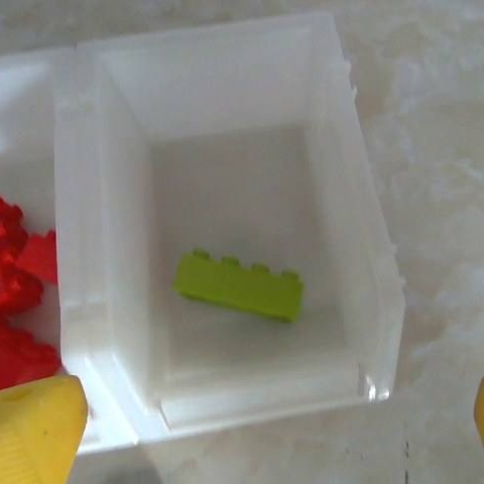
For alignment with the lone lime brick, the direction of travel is left.
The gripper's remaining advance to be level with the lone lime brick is 100 millimeters.
